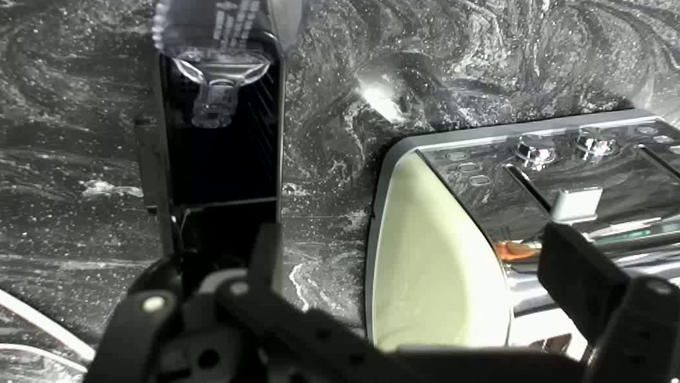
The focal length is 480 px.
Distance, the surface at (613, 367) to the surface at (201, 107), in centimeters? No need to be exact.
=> Roughly 23cm in a straight line.
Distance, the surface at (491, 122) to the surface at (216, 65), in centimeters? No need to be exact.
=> Roughly 28cm in a straight line.
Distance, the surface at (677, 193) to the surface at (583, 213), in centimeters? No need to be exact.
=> Roughly 8cm in a straight line.
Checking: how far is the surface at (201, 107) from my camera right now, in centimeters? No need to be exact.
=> 27cm.
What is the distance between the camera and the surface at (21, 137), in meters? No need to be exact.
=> Depth: 0.31m.
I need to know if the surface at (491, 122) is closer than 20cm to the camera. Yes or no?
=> no
